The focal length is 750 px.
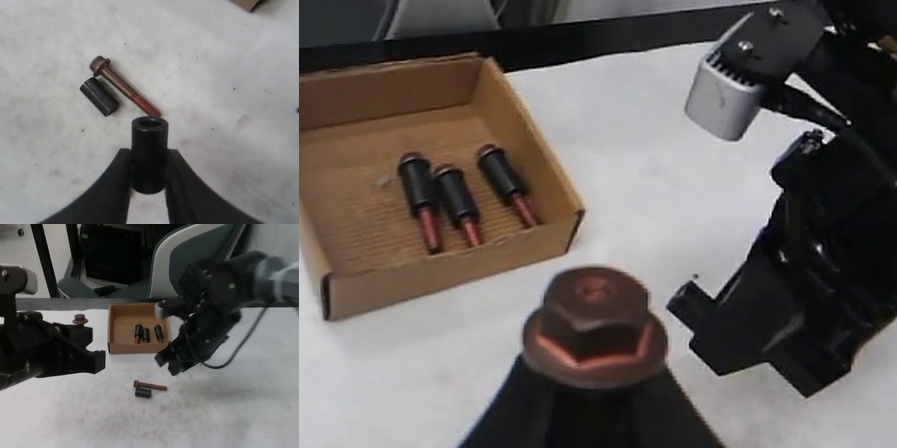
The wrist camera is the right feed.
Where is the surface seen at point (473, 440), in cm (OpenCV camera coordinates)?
(-1.4, 2.5, 8.8)

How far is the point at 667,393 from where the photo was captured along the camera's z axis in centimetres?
10.1

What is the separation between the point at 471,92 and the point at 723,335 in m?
0.29

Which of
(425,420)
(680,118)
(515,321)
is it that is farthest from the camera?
(680,118)

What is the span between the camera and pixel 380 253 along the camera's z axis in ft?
1.45

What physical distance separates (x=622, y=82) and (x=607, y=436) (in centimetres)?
52.6

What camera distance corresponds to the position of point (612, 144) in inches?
21.92

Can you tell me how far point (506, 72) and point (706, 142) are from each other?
16.5cm

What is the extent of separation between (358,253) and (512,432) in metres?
0.37

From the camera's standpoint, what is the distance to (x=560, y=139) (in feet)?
1.80

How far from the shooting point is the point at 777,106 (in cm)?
28.6

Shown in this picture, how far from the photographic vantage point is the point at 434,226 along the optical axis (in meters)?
0.45

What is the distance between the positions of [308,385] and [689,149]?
320mm

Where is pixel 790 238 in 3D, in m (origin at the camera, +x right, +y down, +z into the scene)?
(0.076, 0.005, 0.299)

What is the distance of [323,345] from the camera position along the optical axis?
15.66 inches

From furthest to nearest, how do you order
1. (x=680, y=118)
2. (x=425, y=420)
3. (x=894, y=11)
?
(x=680, y=118)
(x=425, y=420)
(x=894, y=11)

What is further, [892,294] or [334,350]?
[334,350]

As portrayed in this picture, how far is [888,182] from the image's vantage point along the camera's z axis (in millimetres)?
271

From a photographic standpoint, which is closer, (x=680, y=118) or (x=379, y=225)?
(x=379, y=225)

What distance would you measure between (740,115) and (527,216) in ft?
0.73

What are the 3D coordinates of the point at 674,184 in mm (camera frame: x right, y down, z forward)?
(55, -29, 544)

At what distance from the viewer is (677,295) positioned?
1.151ft

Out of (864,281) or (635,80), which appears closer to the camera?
(864,281)
